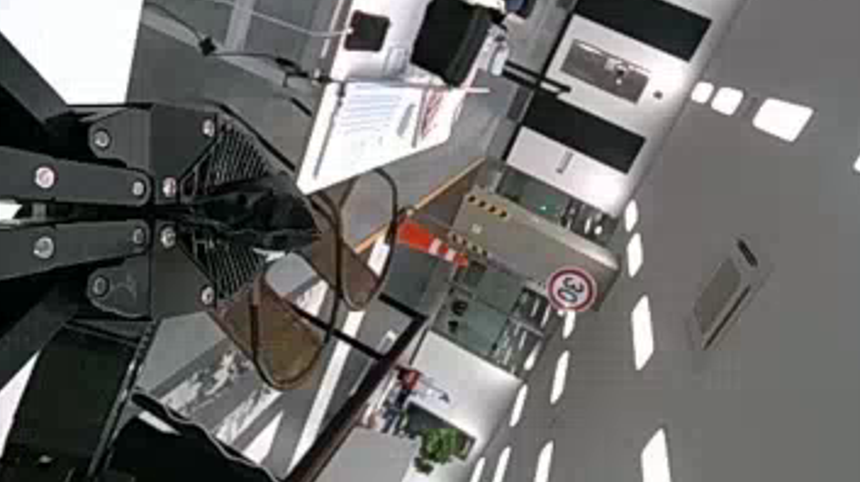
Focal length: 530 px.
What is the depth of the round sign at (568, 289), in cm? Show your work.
True span: about 45.3 cm
Opposite edges: (549, 289), (595, 289)
Apparent span = 595 - 549 = 46 px
Depth = focal length * true span / apparent span = 530 * 45.3 / 46 = 521.9 cm
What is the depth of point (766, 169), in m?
4.28
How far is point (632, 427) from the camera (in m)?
4.38
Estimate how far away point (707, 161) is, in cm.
589.6
